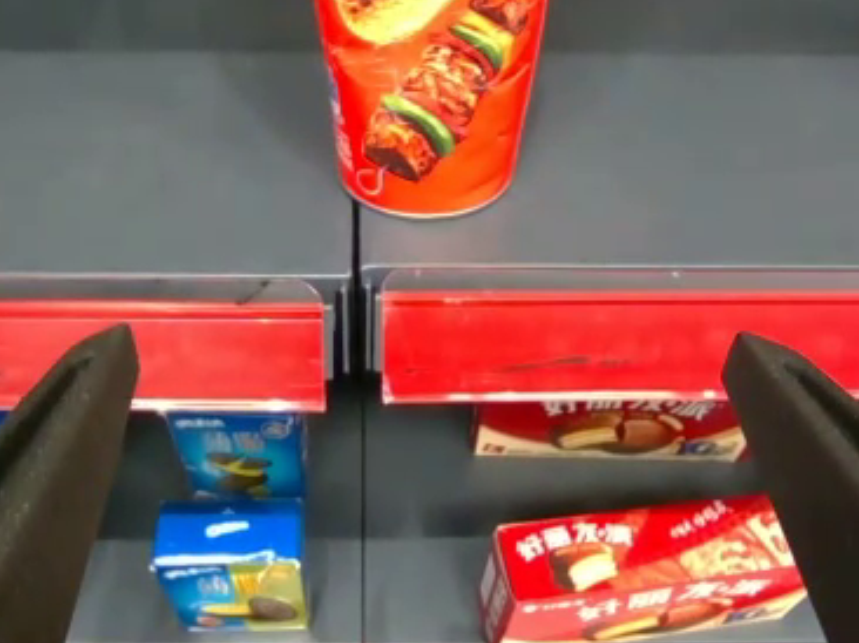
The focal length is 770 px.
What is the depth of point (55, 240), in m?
0.265
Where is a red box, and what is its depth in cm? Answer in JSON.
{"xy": [602, 578], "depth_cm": 46.7}
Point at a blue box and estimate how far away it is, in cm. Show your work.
Pixel: (226, 564)
Endpoints: (153, 568), (301, 564)
Size in pixels = sqrt((301 - 153)^2 + (568 - 564)^2) = 148 px
True size ≈ 8.8 cm
Distance from the camera = focal length * true size / size in pixels = 770 * 8.8 / 148 = 45.8 cm
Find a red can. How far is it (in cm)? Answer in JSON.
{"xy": [428, 17], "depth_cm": 21.2}
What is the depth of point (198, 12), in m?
0.350
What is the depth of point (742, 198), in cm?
26.8
